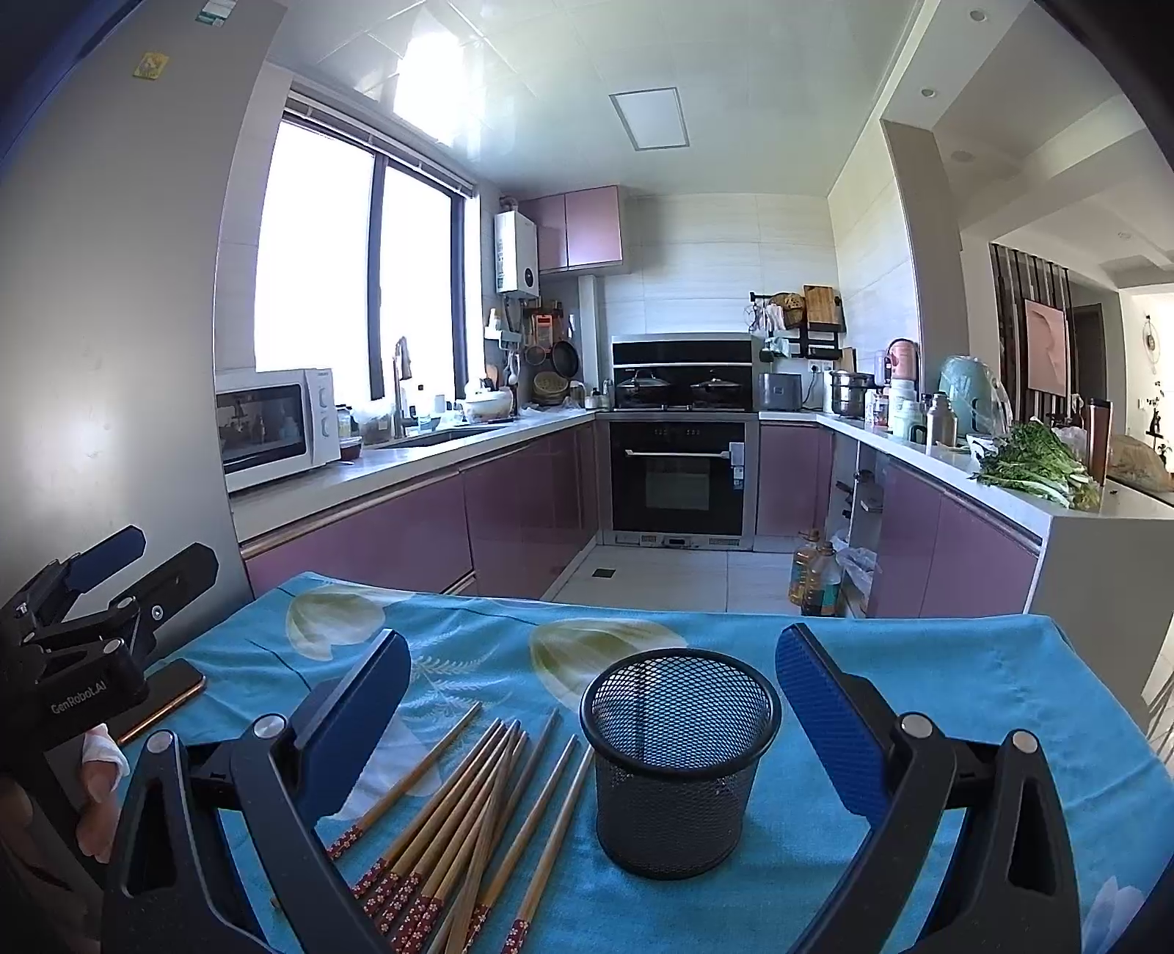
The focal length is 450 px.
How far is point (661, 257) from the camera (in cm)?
266.0
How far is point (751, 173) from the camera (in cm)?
206.0
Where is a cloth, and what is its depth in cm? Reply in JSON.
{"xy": [789, 869], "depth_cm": 16.1}
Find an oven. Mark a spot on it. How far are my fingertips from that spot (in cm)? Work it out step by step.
Where the fingertips would meet: pixel (594, 632), depth ≈ 12.9 cm
Oven: pixel (682, 472), depth ≈ 248.4 cm
Forward = object depth - fingertip depth = 248.4 - 12.9 = 235.5 cm
Right of the fingertips ≈ 51.4 cm
Down from the fingertips ≈ -23.6 cm
Straight-line distance = √(forward² + right² + down²) = √(235.5² + 51.4² + (-23.6)²) = 242.2 cm
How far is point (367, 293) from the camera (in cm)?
163.3
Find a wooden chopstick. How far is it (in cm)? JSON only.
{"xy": [577, 787], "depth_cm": 23.8}
